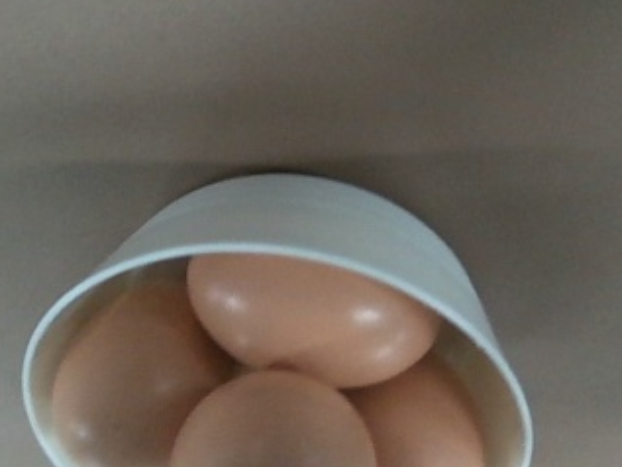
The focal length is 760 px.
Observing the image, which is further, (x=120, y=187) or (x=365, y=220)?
(x=120, y=187)

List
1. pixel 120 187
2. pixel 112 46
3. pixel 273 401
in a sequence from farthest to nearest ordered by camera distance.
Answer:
pixel 120 187, pixel 112 46, pixel 273 401

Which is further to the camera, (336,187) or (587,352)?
(587,352)

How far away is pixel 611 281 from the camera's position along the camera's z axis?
19.5 centimetres

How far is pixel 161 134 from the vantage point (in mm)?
185

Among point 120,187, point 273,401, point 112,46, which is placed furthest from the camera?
point 120,187

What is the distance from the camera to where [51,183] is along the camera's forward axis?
198mm

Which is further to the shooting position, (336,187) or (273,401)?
(336,187)

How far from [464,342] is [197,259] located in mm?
68

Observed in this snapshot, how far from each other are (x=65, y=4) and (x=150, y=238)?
0.05m

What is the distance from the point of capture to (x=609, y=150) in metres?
0.17

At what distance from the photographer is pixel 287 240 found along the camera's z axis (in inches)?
5.91

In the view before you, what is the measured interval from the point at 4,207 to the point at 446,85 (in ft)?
0.39

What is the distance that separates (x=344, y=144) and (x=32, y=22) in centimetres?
7.4

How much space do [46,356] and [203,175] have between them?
5.7 cm

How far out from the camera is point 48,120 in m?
0.19

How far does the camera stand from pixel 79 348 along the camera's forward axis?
0.588ft

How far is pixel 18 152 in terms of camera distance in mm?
193

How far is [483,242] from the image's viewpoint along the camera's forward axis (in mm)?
192

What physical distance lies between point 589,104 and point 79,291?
0.12 m

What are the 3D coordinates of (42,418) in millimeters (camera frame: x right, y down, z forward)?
(-65, 45, 184)

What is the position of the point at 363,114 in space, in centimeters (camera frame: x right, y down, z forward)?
(1.2, -2.7, 17.6)

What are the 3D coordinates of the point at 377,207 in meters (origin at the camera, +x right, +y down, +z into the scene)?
(0.015, -0.006, 0.175)
